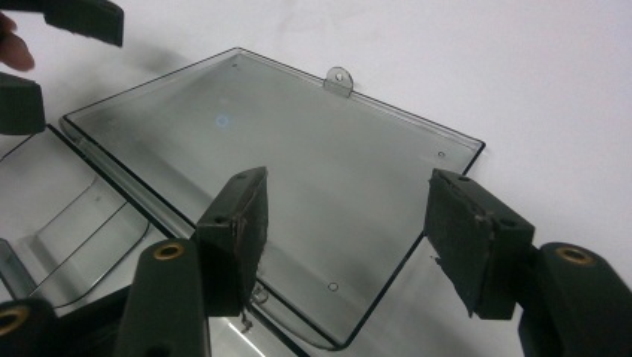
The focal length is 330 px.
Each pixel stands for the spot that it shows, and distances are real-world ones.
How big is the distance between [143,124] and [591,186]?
25.7 centimetres

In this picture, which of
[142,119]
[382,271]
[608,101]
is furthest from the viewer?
[142,119]

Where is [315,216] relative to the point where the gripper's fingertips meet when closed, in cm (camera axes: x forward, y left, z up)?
(5.0, 0.9, -1.3)

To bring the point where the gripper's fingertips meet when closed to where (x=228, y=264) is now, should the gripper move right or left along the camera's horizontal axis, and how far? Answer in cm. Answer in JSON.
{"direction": "left", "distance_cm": 2.8}

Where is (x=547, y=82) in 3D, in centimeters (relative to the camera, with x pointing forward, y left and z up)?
(18.1, -13.1, 5.4)

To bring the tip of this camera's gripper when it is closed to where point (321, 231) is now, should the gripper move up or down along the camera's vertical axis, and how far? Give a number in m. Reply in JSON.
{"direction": "down", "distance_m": 0.019}

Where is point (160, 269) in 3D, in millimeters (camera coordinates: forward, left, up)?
(62, 30, -18)

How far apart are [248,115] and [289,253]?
0.323 ft

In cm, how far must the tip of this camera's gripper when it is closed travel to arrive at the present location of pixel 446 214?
3.5

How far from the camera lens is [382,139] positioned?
18.0cm

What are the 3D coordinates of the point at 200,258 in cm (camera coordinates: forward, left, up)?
(6.9, 2.5, -1.7)

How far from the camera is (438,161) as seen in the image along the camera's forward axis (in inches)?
6.54

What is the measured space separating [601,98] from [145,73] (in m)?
0.298

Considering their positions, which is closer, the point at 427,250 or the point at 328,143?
the point at 427,250

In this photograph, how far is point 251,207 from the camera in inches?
3.27

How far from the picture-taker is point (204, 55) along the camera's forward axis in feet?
0.824

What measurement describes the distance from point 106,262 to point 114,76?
16.4 cm

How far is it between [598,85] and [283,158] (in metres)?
0.175

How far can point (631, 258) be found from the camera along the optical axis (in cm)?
12.8

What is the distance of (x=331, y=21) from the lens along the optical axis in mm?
246

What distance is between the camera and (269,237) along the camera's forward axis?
0.525ft

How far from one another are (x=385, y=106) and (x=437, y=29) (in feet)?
0.257

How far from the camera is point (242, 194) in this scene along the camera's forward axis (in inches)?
3.29

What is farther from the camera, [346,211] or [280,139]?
[280,139]

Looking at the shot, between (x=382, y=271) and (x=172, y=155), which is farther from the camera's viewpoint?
(x=172, y=155)

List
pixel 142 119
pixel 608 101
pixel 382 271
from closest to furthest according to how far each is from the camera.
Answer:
pixel 382 271 → pixel 608 101 → pixel 142 119

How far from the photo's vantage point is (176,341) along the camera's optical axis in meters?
0.046
